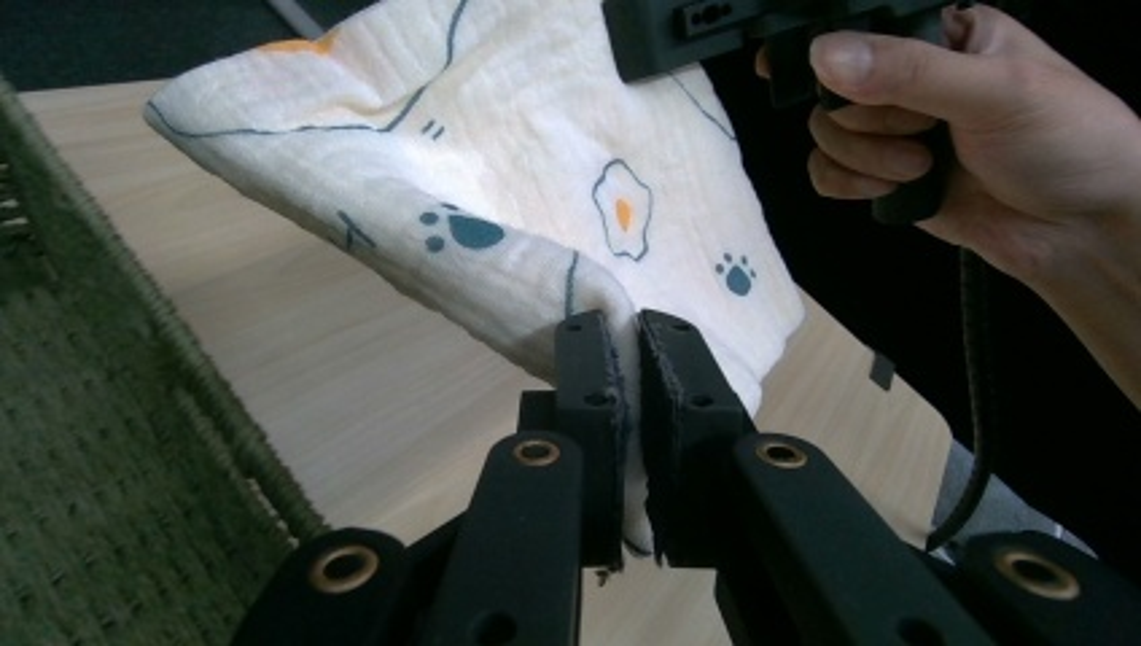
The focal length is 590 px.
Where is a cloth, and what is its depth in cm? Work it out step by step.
Location: (534, 187)
Opposite edges: (324, 36), (793, 330)
Size in the image = √((793 − 324)² + (330 − 36)²) = 554 px
Physical size ≈ 16.1 cm
Depth = focal length × physical size ÷ size in the image = 590 × 16.1 ÷ 554 = 17.1 cm
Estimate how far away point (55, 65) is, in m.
1.248
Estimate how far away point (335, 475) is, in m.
0.285
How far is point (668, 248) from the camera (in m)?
0.180
